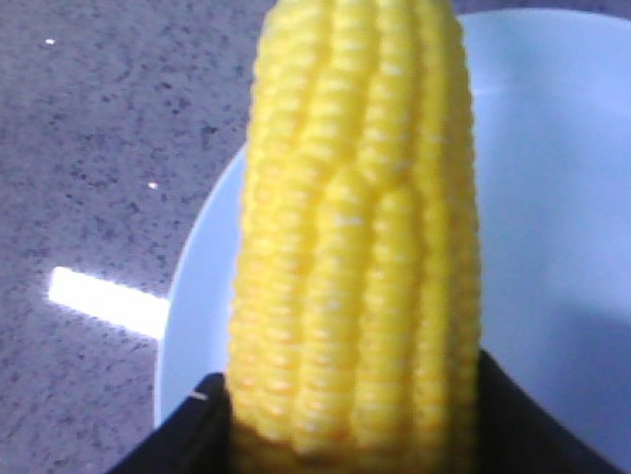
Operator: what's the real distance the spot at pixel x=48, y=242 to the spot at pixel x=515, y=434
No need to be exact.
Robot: 0.24 metres or so.
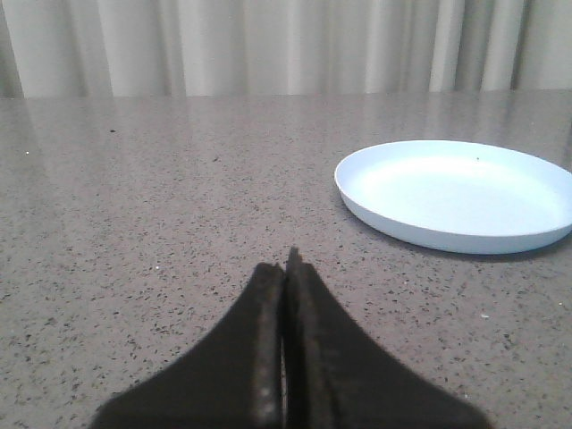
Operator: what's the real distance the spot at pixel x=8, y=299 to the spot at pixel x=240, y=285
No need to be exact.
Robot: 0.13 metres or so.
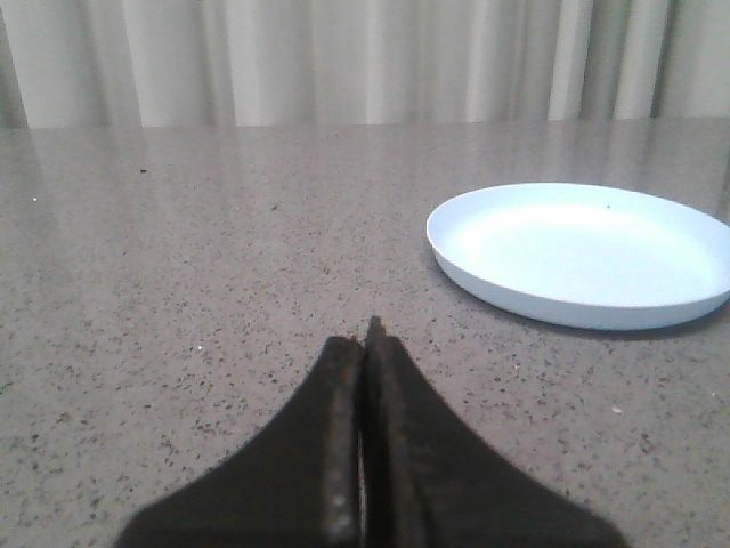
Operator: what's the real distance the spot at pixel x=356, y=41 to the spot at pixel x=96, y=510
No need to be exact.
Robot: 0.63 metres or so.
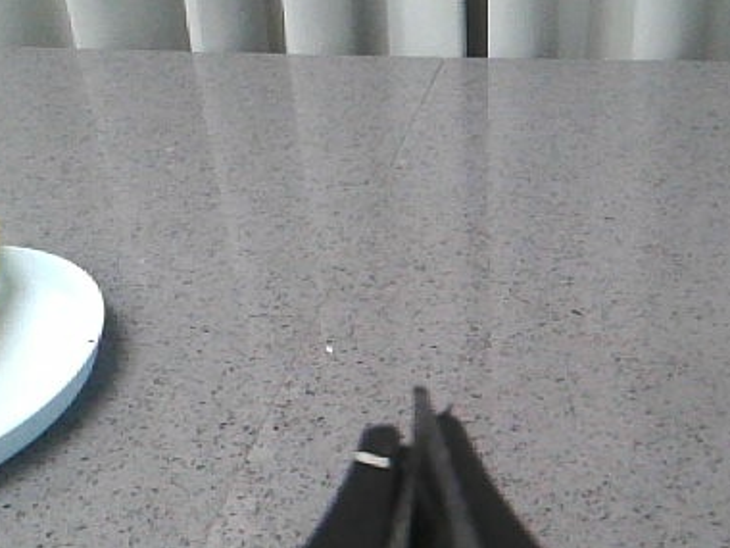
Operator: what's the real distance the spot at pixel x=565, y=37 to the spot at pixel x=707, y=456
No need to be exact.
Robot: 0.49 metres or so.
